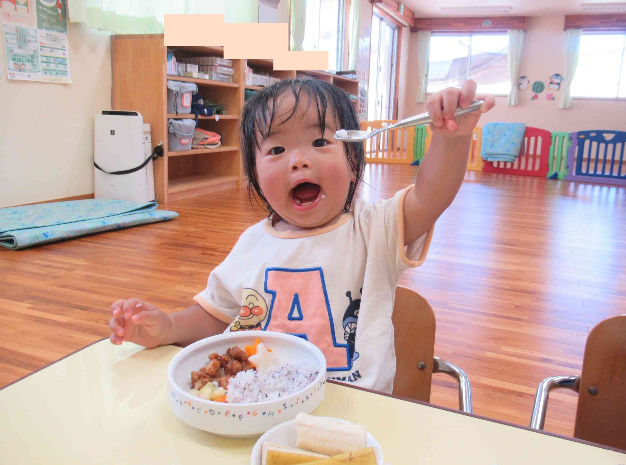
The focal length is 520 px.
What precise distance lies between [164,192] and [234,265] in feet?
9.51

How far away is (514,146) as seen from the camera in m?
6.10

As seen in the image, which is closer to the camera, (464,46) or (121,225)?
(121,225)

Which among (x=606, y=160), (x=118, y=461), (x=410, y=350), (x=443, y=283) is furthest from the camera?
(x=606, y=160)

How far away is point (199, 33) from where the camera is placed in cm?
376

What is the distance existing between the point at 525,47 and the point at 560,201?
5638 mm

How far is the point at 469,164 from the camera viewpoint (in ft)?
22.0

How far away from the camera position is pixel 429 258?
2.35m

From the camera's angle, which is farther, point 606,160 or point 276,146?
point 606,160

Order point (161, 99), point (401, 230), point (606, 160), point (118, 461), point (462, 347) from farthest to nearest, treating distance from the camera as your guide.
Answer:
point (606, 160), point (161, 99), point (462, 347), point (401, 230), point (118, 461)

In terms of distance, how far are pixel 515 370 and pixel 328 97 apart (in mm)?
963

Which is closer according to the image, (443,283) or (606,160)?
(443,283)

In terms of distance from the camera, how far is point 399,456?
360mm

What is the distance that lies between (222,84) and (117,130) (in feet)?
3.10

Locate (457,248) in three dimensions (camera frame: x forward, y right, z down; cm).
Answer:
(256, 71, 8)

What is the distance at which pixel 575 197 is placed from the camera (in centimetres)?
441

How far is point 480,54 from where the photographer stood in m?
9.21

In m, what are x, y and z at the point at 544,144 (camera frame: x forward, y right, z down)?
(5.90, 2.64, -1.01)

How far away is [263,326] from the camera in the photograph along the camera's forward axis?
0.68 m

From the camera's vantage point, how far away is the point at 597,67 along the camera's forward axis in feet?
27.8

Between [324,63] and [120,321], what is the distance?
17.7 feet

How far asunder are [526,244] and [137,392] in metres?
2.54

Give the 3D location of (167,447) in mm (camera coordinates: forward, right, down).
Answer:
(373, -105, 155)
